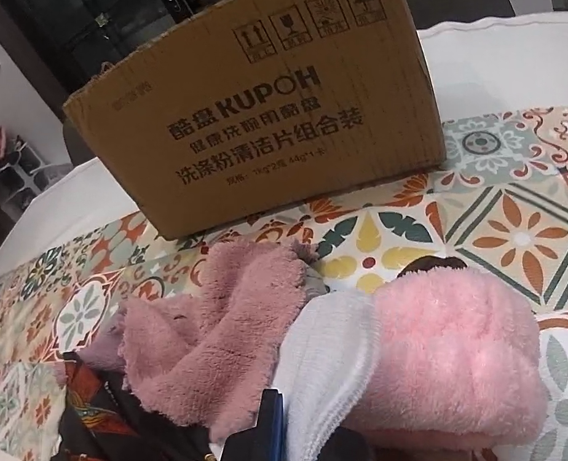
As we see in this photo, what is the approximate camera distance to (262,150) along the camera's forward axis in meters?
0.247

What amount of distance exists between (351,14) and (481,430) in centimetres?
19.8

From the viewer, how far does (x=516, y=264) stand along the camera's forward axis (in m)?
0.170

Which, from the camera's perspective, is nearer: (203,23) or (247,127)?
(203,23)

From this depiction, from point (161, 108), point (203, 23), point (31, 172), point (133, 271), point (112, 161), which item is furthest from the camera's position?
point (31, 172)

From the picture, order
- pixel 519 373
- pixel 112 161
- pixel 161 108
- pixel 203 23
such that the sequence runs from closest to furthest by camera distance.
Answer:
pixel 519 373
pixel 203 23
pixel 161 108
pixel 112 161

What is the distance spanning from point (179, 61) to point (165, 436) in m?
0.202

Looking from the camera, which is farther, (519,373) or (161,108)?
(161,108)

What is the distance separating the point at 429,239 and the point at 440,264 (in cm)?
3.5

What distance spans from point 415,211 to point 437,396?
15.7cm

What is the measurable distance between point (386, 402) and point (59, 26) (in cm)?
195.2

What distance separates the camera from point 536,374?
8.6 cm

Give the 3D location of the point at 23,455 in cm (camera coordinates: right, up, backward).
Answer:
(-22.8, -17.8, -22.4)

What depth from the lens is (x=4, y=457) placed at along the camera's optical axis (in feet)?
0.764

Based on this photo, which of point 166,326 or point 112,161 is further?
point 112,161

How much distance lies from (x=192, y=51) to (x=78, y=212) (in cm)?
42.9

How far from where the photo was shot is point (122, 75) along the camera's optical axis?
211 millimetres

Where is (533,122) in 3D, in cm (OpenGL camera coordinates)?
(19.2, 9.5, -24.3)

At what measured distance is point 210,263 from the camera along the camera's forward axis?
0.717 ft

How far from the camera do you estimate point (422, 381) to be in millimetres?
91

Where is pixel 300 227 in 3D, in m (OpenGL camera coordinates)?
(0.011, 0.002, -0.263)

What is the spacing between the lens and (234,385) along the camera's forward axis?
0.158m

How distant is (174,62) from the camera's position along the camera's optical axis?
0.674 ft
